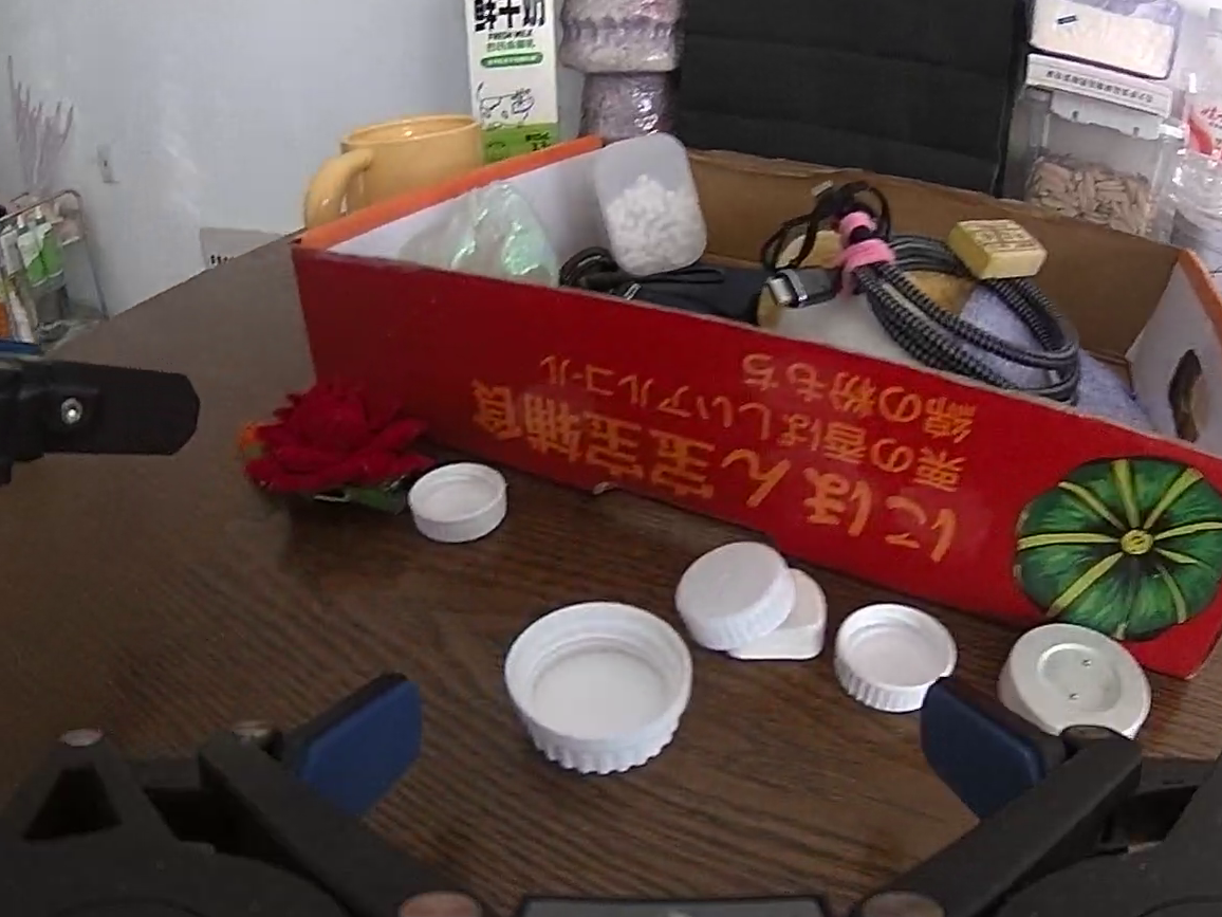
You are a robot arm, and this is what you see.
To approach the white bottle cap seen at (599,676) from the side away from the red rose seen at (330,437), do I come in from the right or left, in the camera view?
Right
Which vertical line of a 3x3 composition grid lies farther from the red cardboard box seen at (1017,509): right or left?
Left
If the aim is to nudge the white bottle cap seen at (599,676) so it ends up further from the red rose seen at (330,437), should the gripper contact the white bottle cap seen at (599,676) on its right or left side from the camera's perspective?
Left
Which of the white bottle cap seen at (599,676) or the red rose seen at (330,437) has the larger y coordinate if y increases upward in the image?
The red rose
